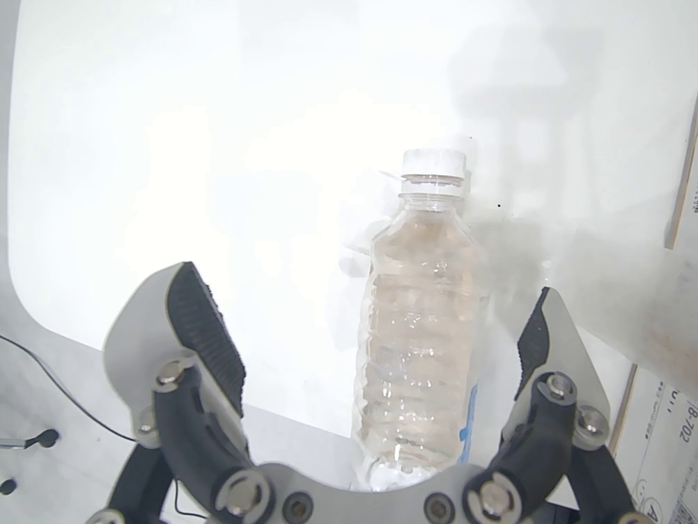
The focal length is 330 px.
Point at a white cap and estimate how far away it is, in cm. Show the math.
Location: (419, 162)
Endpoints: (402, 161), (465, 165)
Size in pixels = √((465 − 402)² + (165 − 161)²) = 63 px
True size ≈ 2.9 cm
Distance from the camera = focal length × true size ÷ size in pixels = 330 × 2.9 ÷ 63 = 15.2 cm
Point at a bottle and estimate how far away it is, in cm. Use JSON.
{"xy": [425, 293], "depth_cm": 15.2}
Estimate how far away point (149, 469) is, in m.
0.074
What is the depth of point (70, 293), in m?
0.254
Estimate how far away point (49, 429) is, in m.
1.148
